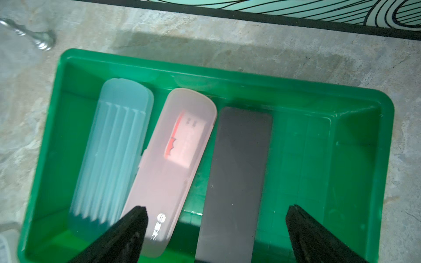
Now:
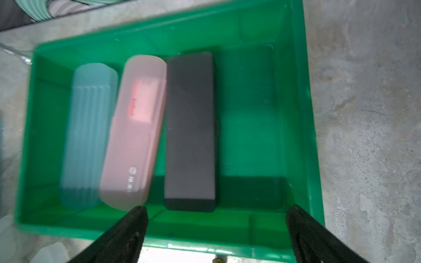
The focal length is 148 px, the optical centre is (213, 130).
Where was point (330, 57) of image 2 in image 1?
hidden
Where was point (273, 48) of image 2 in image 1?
[332, 125]
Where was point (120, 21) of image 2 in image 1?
[165, 34]
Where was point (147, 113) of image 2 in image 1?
[186, 158]
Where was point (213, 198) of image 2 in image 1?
out of view
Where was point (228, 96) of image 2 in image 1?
[275, 159]
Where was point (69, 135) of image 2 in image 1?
[88, 155]
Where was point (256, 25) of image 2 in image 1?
[328, 103]
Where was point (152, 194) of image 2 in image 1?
[175, 239]
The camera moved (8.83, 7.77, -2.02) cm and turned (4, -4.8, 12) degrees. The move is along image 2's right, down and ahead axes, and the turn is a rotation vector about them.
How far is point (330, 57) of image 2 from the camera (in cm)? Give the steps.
In image 1: hidden, so can't triangulate
Depth by eye ≈ 19.2 cm
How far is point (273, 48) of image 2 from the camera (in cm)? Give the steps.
In image 1: (332, 125)
Lens distortion: small, but non-square pixels can throw off triangulation
Depth by eye ≈ 20.4 cm
